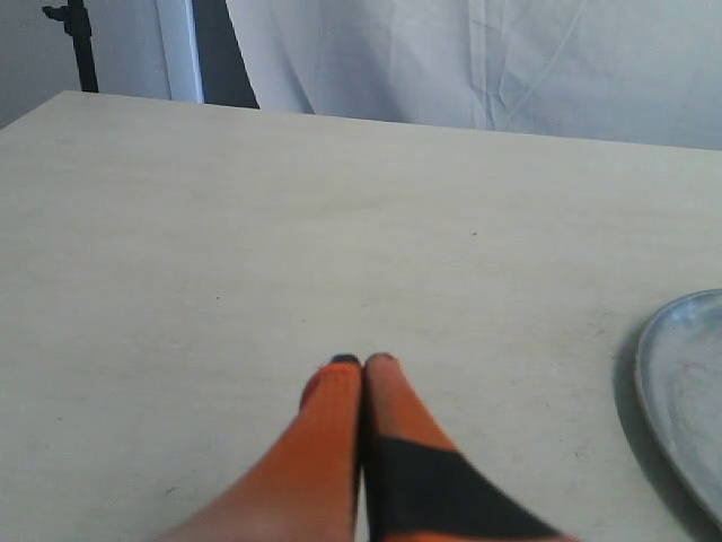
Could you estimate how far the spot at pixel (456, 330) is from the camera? 36.7 centimeters
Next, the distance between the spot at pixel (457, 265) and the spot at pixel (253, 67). 47.4 centimeters
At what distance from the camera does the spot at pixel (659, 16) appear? 67.8 centimeters
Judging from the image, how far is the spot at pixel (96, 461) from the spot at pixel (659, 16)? 74.2 centimeters
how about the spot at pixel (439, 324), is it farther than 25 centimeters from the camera yes
